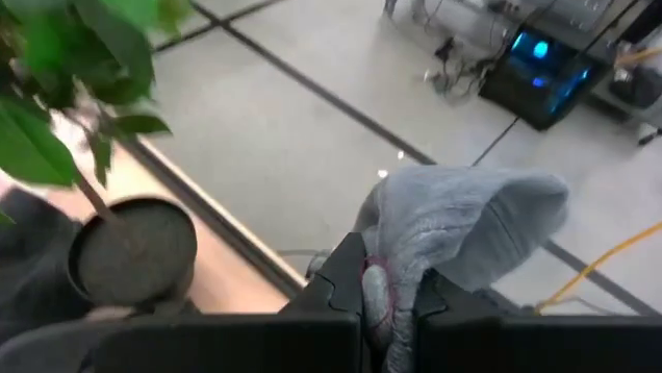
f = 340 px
**Question:** Pixel column 303, row 60 closer than 510 centimeters to the lens?
**Answer:** yes

**Question:** Pixel column 154, row 217 closer than 30 centimeters to the lens?
**Answer:** no

**Question:** Pixel column 93, row 224 closer than 20 centimeters to the lens?
**Answer:** no

**Question:** Pixel column 182, row 157 closer than 64 centimeters to the lens?
**Answer:** no

**Question:** Pixel column 30, row 282 closer than 20 centimeters to the lens?
**Answer:** no

**Question:** Pixel column 351, row 352 closer than 1.5 centimeters to the lens?
**Answer:** no

**Question:** What's the camera's distance to pixel column 15, row 330? In cm, please. Use a full sentence.
**Answer:** Pixel column 15, row 330 sits 34.0 centimeters from the camera.

**Question:** Between pixel column 303, row 60 and pixel column 182, row 157, what's the distance? In cm, please. Use a full sentence.
**Answer:** The distance of pixel column 303, row 60 from pixel column 182, row 157 is about 99.0 centimeters.

